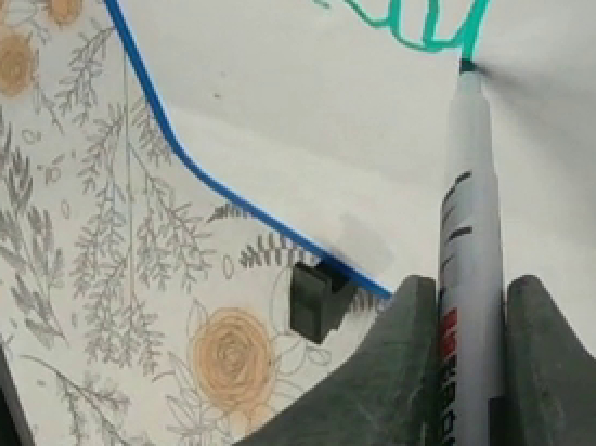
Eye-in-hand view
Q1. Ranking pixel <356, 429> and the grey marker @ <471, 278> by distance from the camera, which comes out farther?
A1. Probably the grey marker @ <471, 278>.

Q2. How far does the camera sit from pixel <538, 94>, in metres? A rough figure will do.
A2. Around 0.18 metres.

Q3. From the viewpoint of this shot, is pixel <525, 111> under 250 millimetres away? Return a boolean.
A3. True

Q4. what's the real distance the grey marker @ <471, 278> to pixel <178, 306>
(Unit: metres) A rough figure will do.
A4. Close to 0.27 metres.

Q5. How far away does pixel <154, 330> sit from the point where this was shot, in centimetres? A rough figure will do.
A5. Maybe 40 centimetres.

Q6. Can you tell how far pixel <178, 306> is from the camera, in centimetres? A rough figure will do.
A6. That's 39 centimetres.

